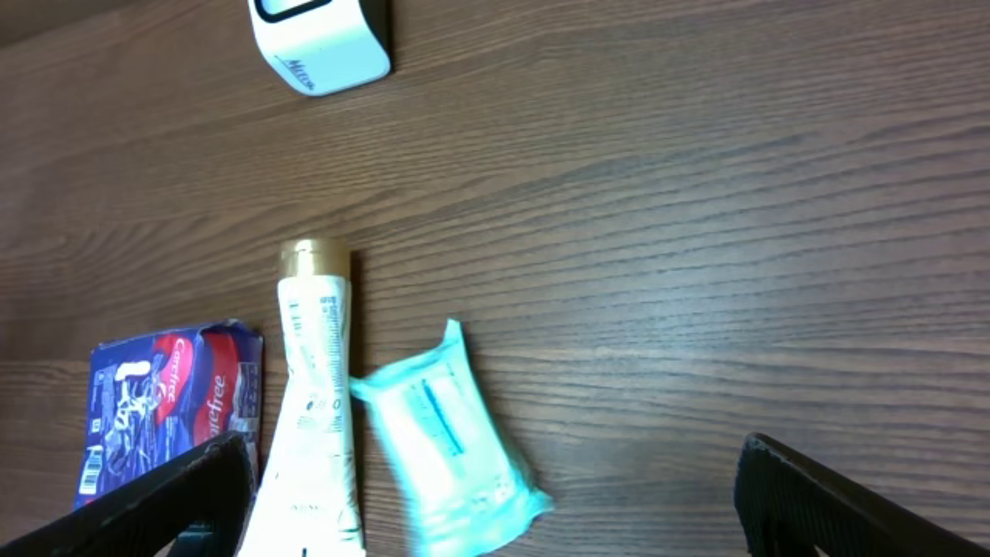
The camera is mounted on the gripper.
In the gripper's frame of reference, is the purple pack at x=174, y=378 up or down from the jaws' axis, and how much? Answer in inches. down 5 inches
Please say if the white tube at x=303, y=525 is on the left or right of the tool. left
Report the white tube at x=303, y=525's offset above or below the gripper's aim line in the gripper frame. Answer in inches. down 8 inches
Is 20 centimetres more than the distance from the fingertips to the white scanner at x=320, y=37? no
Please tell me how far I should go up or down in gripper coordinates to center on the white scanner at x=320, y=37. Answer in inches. up 3 inches
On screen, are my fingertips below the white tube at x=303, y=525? no
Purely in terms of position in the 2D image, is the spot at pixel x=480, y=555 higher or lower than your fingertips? lower
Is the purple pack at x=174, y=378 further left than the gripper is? yes
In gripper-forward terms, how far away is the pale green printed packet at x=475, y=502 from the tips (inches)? 5 inches
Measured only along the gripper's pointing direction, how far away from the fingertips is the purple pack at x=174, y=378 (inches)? 8 inches
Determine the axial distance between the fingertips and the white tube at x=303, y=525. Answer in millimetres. 144 millimetres
